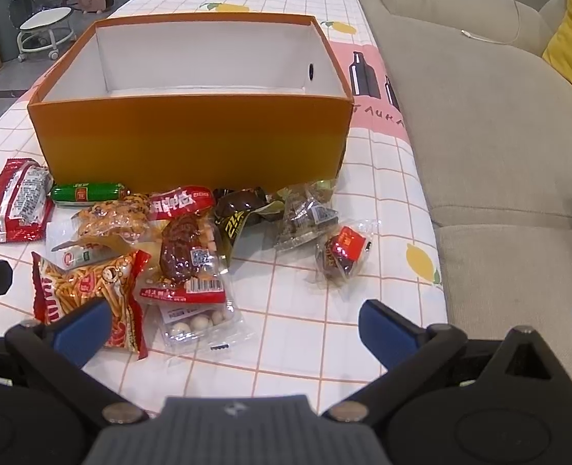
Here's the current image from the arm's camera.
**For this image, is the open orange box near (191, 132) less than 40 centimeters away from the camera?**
Yes

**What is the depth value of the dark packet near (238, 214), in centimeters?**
30.8 centimeters

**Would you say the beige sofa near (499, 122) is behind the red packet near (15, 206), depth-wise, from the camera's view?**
Yes

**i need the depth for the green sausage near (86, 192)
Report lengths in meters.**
0.338 meters

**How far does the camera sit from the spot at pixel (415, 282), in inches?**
13.4 inches

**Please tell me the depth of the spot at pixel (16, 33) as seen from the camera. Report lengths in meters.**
1.275 meters

